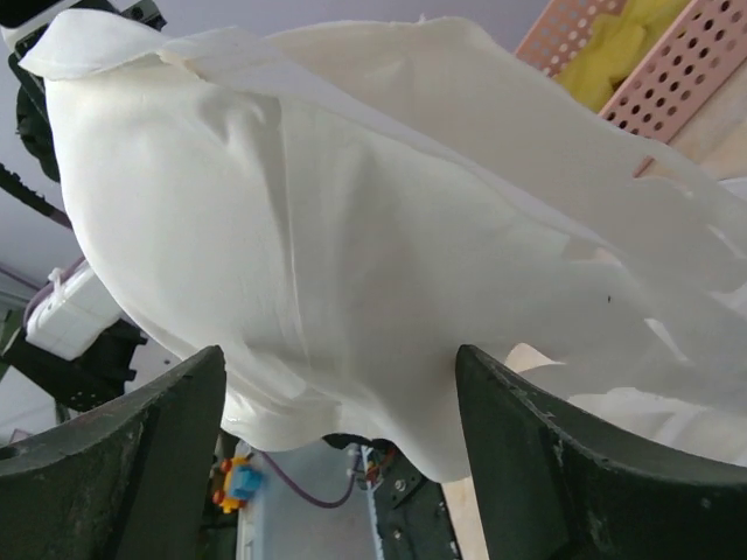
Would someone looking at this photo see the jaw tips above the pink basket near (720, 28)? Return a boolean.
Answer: false
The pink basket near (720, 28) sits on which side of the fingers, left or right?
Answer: right
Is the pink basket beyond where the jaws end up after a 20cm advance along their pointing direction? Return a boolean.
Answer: true
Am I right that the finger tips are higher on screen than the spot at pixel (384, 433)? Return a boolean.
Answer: true
